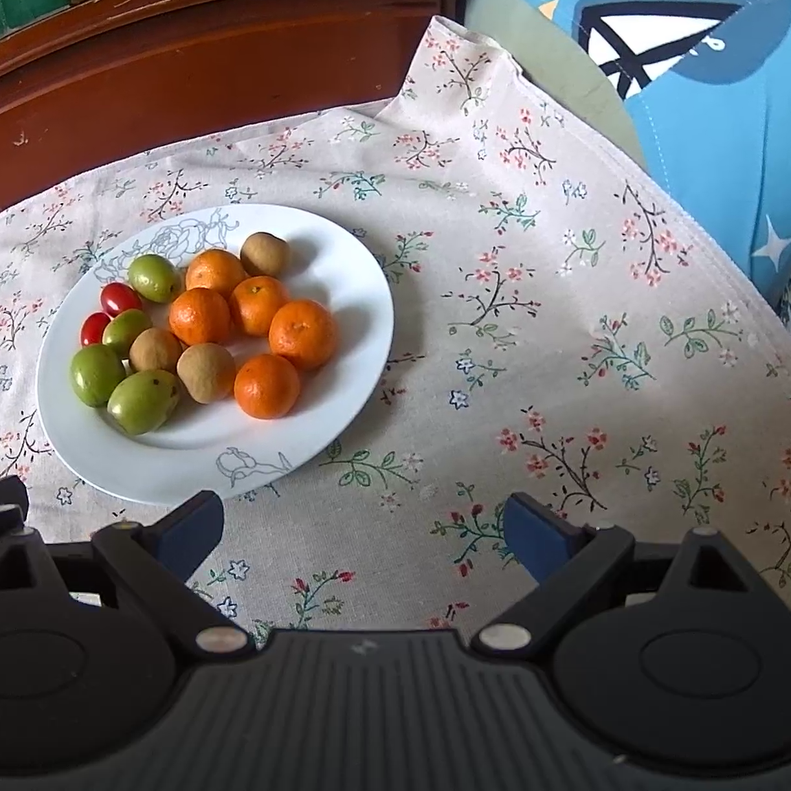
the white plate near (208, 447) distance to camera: 21.2 cm
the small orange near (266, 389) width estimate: 2.9 cm
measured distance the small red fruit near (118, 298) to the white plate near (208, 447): 11.1 cm
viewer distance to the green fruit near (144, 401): 20.7 cm
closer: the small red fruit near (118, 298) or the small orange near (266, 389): The small orange
